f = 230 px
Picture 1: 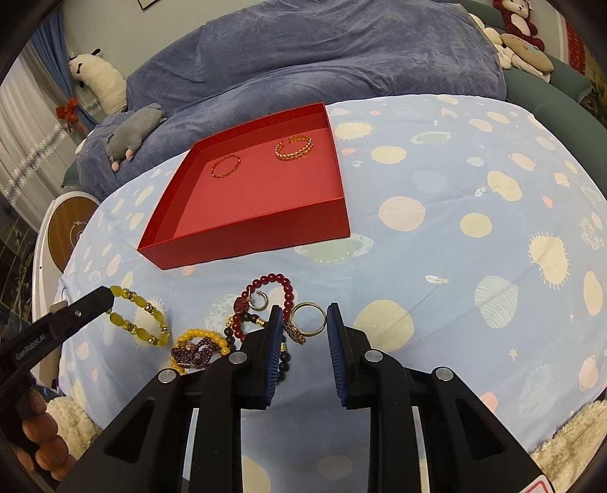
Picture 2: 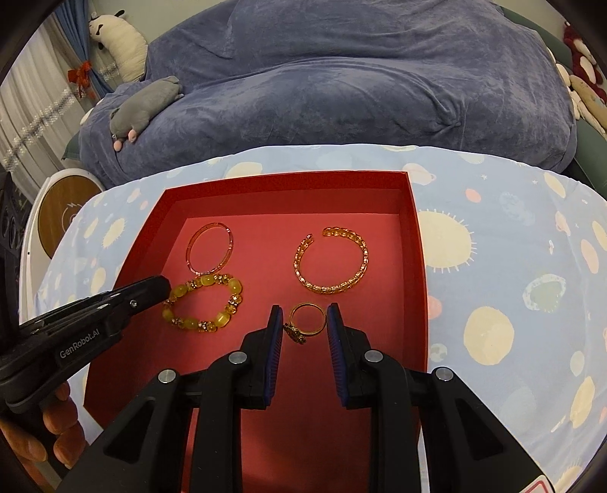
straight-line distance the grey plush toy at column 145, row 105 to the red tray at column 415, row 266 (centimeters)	117.4
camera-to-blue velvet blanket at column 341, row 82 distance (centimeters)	54.0
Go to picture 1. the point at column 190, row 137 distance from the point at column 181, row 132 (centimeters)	7.1
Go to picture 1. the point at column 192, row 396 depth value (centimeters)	6.1
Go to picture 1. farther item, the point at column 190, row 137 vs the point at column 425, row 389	point at column 190, row 137
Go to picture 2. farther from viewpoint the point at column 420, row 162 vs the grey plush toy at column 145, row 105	grey plush toy at column 145, row 105
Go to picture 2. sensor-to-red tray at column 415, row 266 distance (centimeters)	13.3
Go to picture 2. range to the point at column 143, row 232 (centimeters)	19.3
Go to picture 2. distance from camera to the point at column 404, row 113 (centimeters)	53.4
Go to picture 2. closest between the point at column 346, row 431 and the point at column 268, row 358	point at column 268, row 358
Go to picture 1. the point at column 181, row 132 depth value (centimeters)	81.7
